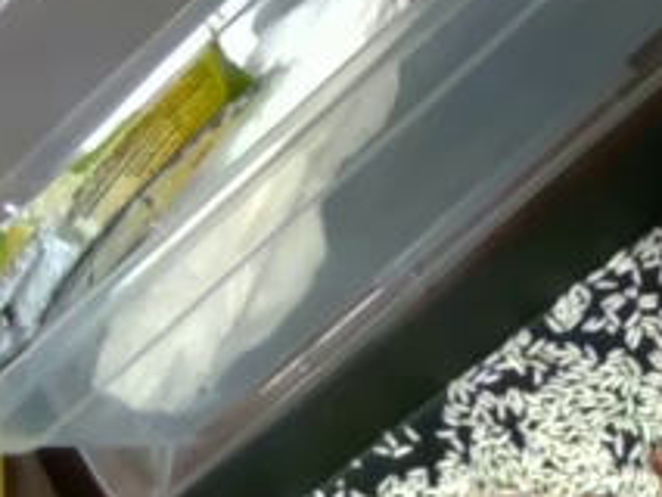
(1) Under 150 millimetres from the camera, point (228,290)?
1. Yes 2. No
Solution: 2
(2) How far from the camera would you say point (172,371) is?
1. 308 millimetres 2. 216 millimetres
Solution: 1
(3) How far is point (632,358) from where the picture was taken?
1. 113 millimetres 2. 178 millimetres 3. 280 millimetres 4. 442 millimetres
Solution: 3
